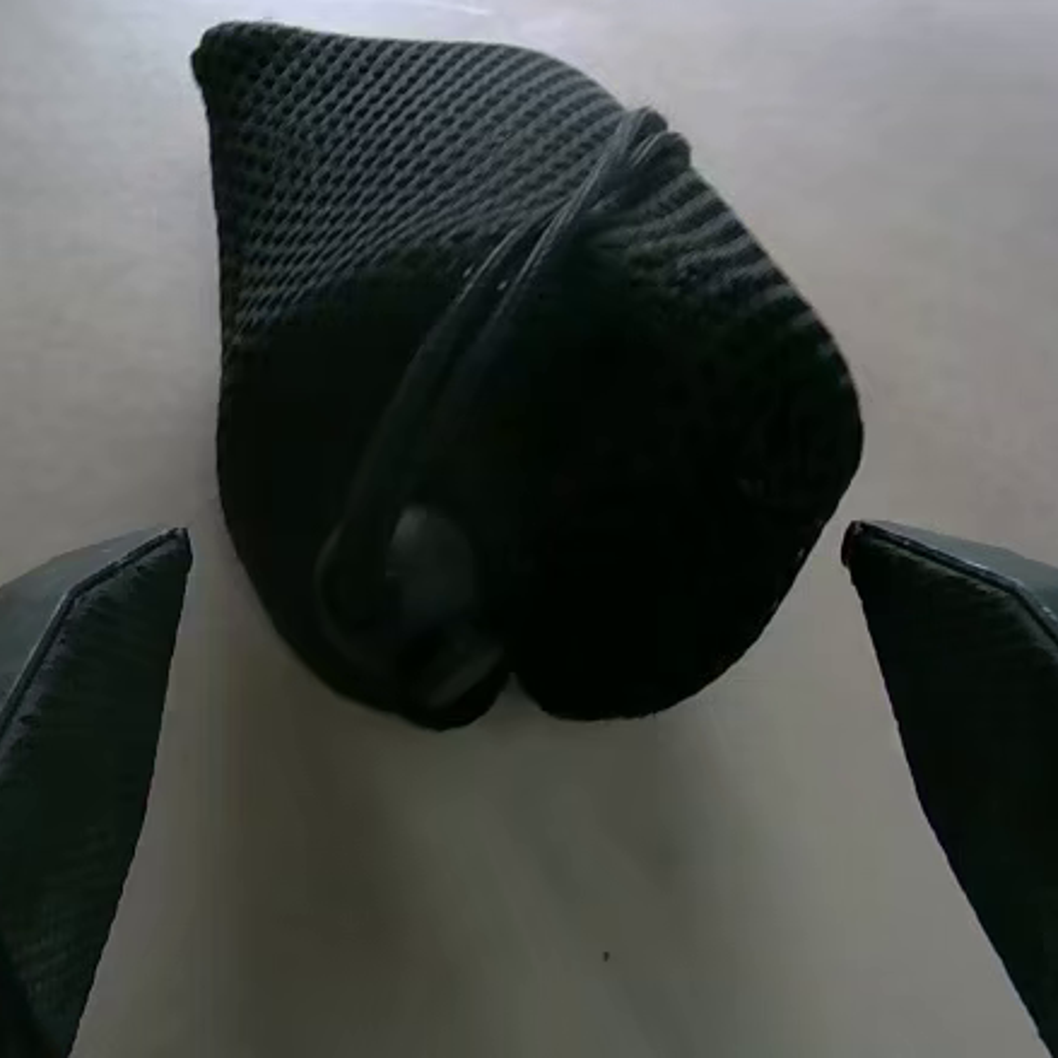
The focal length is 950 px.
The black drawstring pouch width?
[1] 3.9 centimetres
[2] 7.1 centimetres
2

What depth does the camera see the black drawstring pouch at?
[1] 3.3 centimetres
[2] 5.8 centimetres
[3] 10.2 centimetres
3

